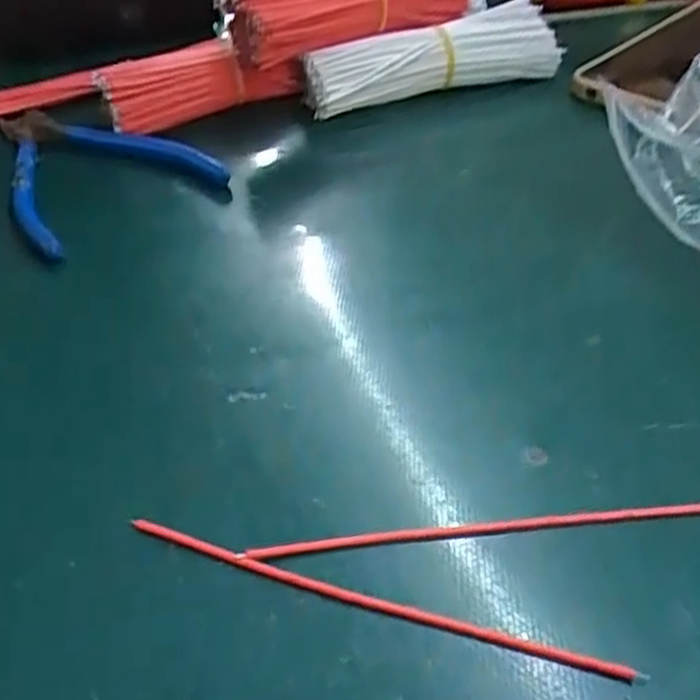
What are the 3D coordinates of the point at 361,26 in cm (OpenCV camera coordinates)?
(0.6, -17.6, 42.9)

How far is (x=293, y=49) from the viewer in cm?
41.2

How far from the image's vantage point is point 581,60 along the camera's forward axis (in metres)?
0.44

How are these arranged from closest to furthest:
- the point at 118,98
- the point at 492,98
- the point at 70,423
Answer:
the point at 70,423 < the point at 118,98 < the point at 492,98

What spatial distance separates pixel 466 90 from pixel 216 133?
14.5cm

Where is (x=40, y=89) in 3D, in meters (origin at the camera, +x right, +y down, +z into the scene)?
(-0.176, -0.148, 0.451)

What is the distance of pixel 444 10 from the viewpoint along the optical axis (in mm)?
464

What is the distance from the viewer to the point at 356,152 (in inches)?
17.87

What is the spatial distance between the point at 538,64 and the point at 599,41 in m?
0.05

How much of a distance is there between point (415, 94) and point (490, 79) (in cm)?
4.6

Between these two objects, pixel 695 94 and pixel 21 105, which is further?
pixel 21 105

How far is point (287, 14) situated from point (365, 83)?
0.06m

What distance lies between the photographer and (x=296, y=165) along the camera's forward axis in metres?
0.43

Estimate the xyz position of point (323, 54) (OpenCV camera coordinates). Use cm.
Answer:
(-1.4, -15.8, 42.2)

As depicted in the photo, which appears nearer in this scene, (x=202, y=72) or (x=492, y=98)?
(x=202, y=72)

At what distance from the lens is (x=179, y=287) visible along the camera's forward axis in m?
0.34

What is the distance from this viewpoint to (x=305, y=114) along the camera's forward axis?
429 millimetres

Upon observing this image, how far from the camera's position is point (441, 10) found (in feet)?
1.51

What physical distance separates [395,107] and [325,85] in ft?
0.16

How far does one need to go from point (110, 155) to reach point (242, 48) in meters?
0.09

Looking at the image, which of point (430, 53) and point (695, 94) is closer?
point (695, 94)

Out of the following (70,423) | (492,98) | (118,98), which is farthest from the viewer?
(492,98)

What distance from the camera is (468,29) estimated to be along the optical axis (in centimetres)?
45.1
